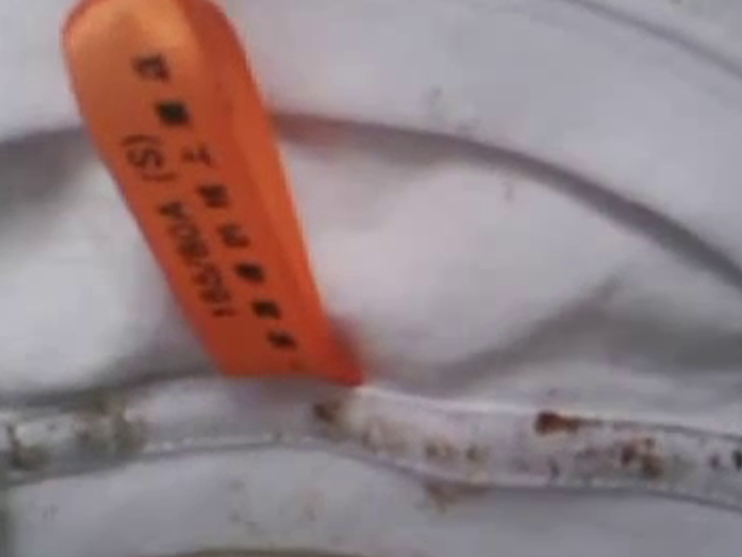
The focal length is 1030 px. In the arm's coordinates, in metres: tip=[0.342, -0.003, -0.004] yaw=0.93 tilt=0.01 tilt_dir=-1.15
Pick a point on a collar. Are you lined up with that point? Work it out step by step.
Collar: at (457, 436)
Spot straight below the gripper: (405, 465)
Gap right in the image ≈ 0.006 m
Gap up in the image ≈ 0.005 m
Image right, in the arm's axes = (cos(yaw), sin(yaw)) = (cos(0.93), sin(0.93)) = (0.598, 0.802)
Image up, in the arm's axes = (-sin(yaw), cos(yaw)) = (-0.802, 0.598)
Move = gap right · image right + gap up · image up = 0.006 · (0.598, 0.802) + 0.005 · (-0.802, 0.598) = (0.000, 0.008) m
New position = tip + move = (0.342, -0.003) + (0.000, 0.008) = (0.342, 0.005) m
Length of the move = √(0.000² + 0.008²) = 0.008 m
Lined up (within 0.02 m)? 0.008 < 0.02, so yes
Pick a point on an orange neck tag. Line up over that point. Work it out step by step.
Orange neck tag: at (204, 181)
Spot straight below the gripper: (405, 465)
Gap right in the image ≈ -0.022 m
Gap up in the image ≈ 0.040 m
Image right, in the arm's axes = (cos(yaw), sin(yaw)) = (cos(0.93), sin(0.93)) = (0.598, 0.802)
Image up, in the arm's axes = (-sin(yaw), cos(yaw)) = (-0.802, 0.598)
Move = gap right · image right + gap up · image up = -0.022 · (0.598, 0.802) + 0.040 · (-0.802, 0.598) = (-0.045, 0.006) m
New position = tip + move = (0.342, -0.003) + (-0.045, 0.006) = (0.297, 0.003) m
Length of the move = √((-0.045)² + 0.006²) = 0.045 m
Lined up before moving (within 0.02 m)? 0.045 ≥ 0.02, so no
